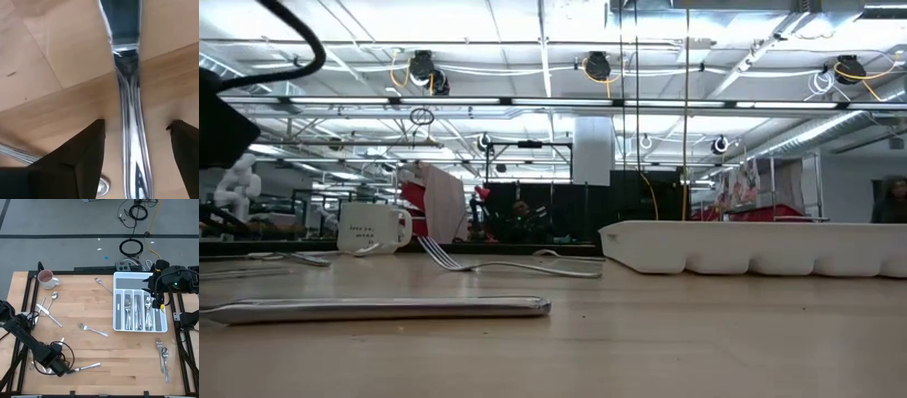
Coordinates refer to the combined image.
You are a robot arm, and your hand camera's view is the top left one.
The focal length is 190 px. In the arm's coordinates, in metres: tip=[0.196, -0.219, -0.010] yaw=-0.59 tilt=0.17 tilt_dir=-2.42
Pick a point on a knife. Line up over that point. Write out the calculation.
Knife: pixel (128, 105)
Where the gripper would land: (136, 128)
Error right in the image: about -0.005 m
Error up in the image: about 0.017 m
Image right, in the arm's axes = (cos(yaw), sin(yaw)) = (cos(-0.59), sin(-0.59)) = (0.831, -0.556)
Image up, in the arm's axes = (-sin(yaw), cos(yaw)) = (0.556, 0.831)
Move = error right * image right + error up * image up = -0.005 * (0.831, -0.556) + 0.017 * (0.556, 0.831) = (0.005, 0.017) m
Target = tip + move = (0.196, -0.219) + (0.005, 0.017) = (0.201, -0.202) m
Distance to move = sqrt(0.005^2 + 0.017^2) = 0.018 m
Already lined up (within 0.02 m)? 0.018 < 0.02, so yes
